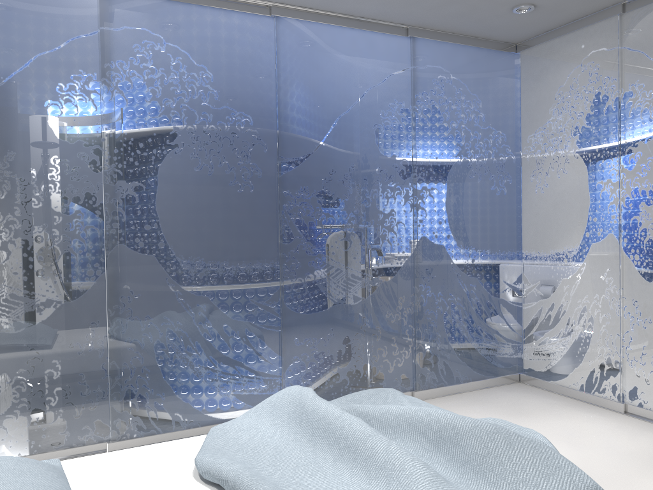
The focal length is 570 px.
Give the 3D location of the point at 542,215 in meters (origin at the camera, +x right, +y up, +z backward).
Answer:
(1.68, 0.23, -4.39)

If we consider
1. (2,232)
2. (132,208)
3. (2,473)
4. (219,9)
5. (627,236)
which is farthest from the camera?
(627,236)

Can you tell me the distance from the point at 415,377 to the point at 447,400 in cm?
30

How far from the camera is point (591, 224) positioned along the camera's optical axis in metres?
4.00

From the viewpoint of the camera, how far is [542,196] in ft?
14.4

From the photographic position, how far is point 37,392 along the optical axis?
10.3 ft

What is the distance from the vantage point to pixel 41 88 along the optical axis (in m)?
3.12

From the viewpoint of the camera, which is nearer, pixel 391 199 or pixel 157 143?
pixel 157 143

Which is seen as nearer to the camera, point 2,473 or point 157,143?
point 2,473

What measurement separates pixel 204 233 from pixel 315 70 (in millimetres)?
1334

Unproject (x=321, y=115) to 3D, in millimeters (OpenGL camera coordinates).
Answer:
(-32, 875, -3831)

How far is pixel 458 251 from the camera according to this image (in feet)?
14.2

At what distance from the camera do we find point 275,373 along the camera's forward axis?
3736 millimetres

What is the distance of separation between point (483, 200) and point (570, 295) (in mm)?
953

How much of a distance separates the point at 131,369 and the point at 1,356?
0.68 meters

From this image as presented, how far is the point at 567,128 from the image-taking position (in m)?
4.16

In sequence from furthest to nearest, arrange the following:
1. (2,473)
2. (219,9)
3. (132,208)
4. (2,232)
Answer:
1. (219,9)
2. (132,208)
3. (2,232)
4. (2,473)

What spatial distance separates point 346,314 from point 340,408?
5.04ft

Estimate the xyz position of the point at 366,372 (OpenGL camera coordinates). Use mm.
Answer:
(288, -909, -4021)

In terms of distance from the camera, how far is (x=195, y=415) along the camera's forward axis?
3.50 metres

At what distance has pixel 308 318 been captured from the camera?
3.81 m

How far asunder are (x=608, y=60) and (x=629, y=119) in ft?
1.44

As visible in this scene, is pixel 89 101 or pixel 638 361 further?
pixel 638 361
